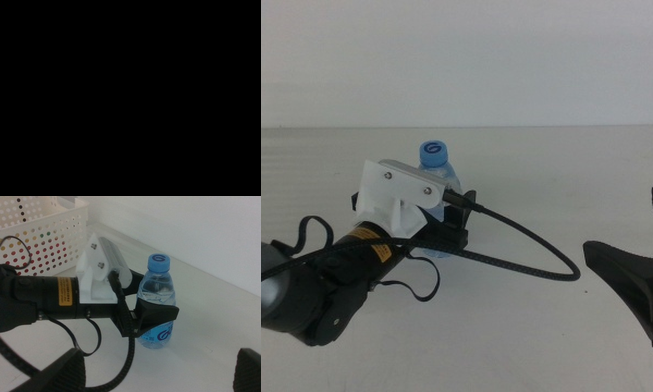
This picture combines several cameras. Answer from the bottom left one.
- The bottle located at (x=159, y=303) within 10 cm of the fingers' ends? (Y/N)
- N
